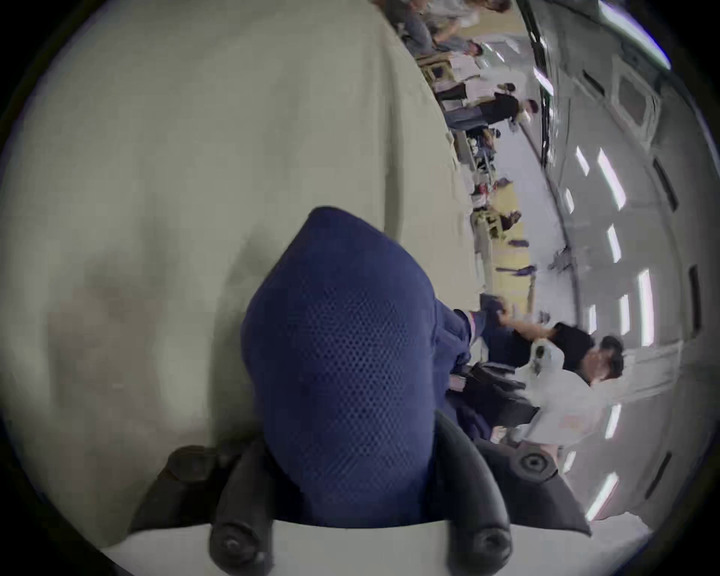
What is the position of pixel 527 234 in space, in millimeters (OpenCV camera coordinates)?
(4242, -1384, 4190)

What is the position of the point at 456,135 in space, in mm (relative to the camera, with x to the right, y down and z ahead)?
(1869, -2954, 3144)

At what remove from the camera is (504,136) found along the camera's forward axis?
5.196 meters

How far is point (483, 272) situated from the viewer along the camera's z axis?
2.499 metres

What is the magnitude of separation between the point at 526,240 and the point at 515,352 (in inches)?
191.37

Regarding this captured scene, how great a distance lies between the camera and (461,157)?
3085 millimetres

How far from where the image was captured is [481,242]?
2681 mm

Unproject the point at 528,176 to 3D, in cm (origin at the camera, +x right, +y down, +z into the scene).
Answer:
(541.8, -360.0, 478.5)

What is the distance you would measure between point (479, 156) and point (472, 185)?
375.9 centimetres

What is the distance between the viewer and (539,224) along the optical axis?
4330 millimetres

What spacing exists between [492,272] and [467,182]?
2.043 m

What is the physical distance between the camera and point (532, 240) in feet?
13.618

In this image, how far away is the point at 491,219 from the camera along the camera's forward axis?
3.250m

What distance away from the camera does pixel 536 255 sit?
405.9 centimetres

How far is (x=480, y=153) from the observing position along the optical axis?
3.393m
